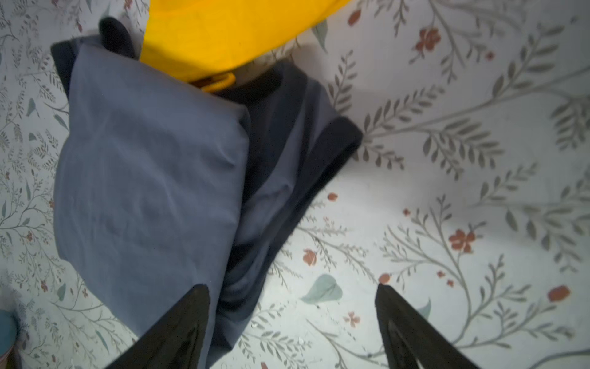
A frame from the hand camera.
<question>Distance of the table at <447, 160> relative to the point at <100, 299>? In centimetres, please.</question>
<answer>29.9</answer>
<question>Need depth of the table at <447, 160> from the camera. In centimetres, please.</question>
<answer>12.5</answer>
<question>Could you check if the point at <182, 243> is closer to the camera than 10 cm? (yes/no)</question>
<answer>No.</answer>
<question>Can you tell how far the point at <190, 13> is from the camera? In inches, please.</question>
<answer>6.2</answer>
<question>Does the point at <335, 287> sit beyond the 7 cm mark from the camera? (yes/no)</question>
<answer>Yes.</answer>
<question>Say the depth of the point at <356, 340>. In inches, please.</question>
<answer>5.9</answer>
